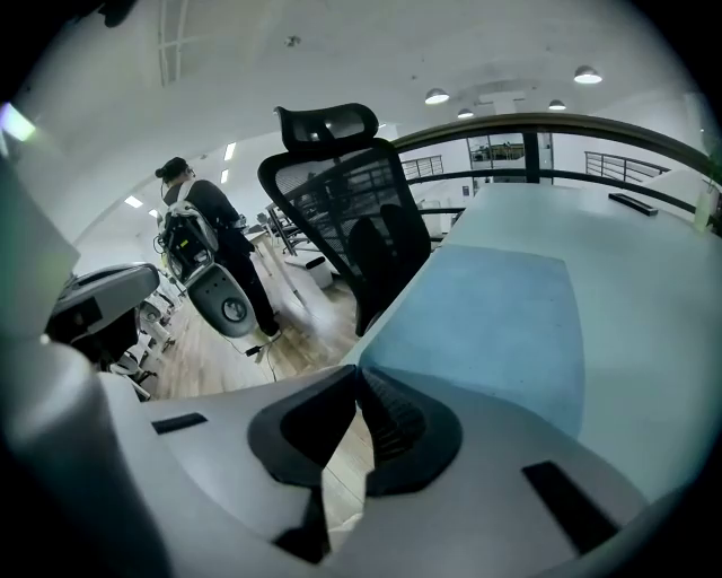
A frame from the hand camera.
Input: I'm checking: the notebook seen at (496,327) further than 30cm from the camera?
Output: no
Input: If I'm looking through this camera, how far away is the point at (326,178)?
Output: 42.0cm
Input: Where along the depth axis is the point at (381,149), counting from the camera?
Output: 52.5cm
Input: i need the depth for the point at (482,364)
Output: 11.1cm
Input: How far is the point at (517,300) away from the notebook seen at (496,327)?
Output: 4.0cm
